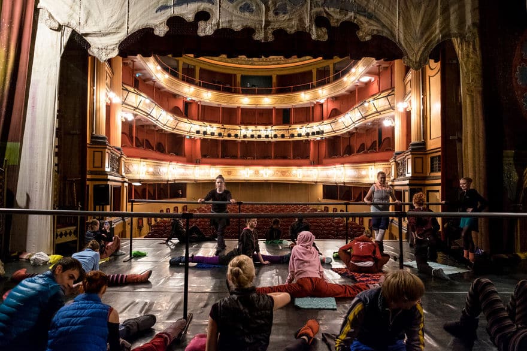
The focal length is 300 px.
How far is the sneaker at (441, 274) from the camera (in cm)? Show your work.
Opposite edges: (431, 274), (449, 277)
True span across the line of sight ~ 26.2 cm
Span in pixels = sqrt((449 - 431)**2 + (277 - 274)**2) = 18 px
Depth = focal length * true span / span in pixels = 300 * 26.2 / 18 = 436.7 cm
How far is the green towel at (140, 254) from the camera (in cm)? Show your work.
Opposite edges: (131, 254), (147, 254)
True span across the line of sight ~ 29.7 cm
Span in pixels = 147 - 131 = 16 px
Depth = focal length * true span / span in pixels = 300 * 29.7 / 16 = 556.9 cm
